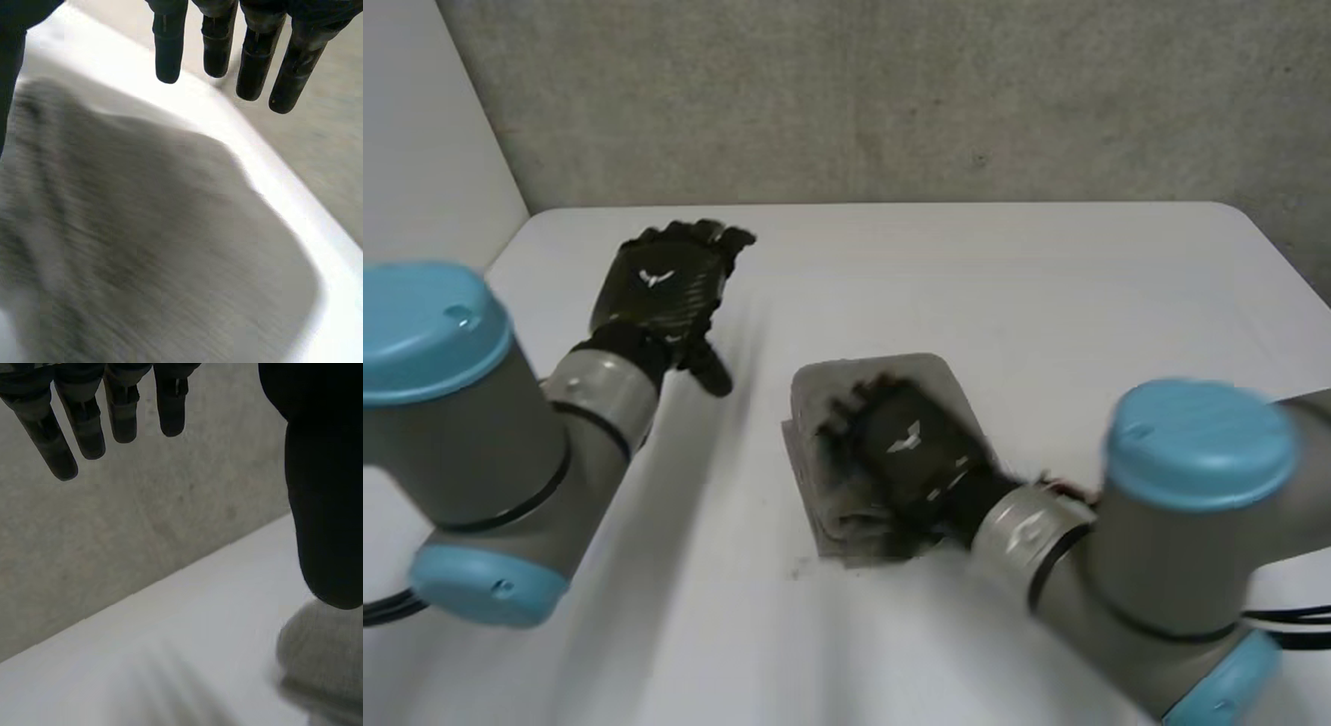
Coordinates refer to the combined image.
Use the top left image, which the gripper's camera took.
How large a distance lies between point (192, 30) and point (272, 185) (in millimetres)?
481

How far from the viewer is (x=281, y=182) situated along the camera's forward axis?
61.4 centimetres

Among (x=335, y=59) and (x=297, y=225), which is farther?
(x=335, y=59)

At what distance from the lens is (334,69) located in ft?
2.331

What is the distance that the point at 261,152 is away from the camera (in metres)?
0.689

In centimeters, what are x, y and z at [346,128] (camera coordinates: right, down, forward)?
(35.8, -11.6, 67.1)

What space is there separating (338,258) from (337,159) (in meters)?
0.263

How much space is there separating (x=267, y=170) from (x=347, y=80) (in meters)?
0.287

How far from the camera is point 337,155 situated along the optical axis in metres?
0.676

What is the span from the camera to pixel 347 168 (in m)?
0.658

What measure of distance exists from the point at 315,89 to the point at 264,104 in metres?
0.134

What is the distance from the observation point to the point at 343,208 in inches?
25.64

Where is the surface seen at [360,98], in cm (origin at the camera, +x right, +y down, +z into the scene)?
(38.2, -17.9, 66.0)

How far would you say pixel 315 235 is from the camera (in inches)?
20.26

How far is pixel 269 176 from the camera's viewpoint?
0.597 metres

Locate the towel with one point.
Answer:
(146, 250)

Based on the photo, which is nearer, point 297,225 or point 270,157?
point 297,225
